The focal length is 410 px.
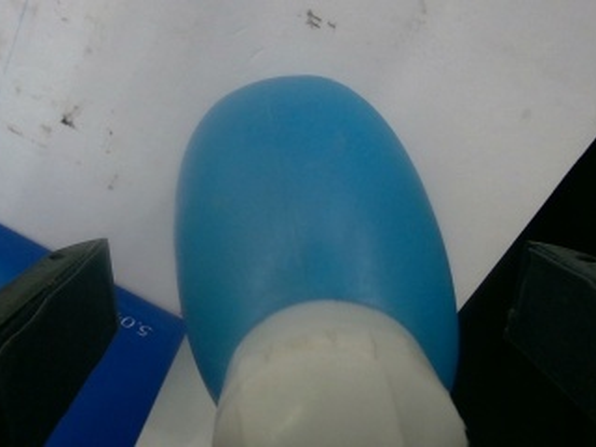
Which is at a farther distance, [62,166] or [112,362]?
[62,166]

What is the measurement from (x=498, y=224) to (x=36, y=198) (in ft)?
0.890

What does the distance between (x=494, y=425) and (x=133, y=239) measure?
27.4 centimetres

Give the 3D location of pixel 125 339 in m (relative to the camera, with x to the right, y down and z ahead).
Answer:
(-0.092, 0.062, 0.208)

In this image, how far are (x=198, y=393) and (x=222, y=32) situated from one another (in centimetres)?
22.7

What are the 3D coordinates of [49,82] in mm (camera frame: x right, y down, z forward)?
(-136, -77, 211)

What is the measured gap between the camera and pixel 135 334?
0.215 metres

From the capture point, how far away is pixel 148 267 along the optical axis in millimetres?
243

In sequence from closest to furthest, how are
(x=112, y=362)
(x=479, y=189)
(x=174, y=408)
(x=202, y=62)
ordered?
1. (x=112, y=362)
2. (x=202, y=62)
3. (x=479, y=189)
4. (x=174, y=408)

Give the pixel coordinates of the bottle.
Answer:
(313, 215)

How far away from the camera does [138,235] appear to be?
23.7cm

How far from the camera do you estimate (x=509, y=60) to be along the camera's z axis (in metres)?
0.215

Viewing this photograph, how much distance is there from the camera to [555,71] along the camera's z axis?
217mm

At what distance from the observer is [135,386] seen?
18.6 cm

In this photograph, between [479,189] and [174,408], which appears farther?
[174,408]

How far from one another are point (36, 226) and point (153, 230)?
0.072 m

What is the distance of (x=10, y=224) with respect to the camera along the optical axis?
233 mm

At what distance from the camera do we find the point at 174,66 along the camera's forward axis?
21.0cm
